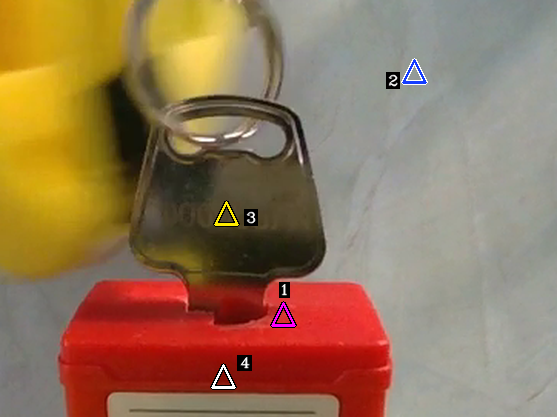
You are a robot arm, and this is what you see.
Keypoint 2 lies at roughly 28.1 cm from the camera.
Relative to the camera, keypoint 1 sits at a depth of 7.5 cm.
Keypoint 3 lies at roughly 7.2 cm from the camera.
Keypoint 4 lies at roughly 6.7 cm from the camera.
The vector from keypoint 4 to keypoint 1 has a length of 1.2 cm.
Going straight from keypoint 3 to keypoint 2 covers 22.7 cm.
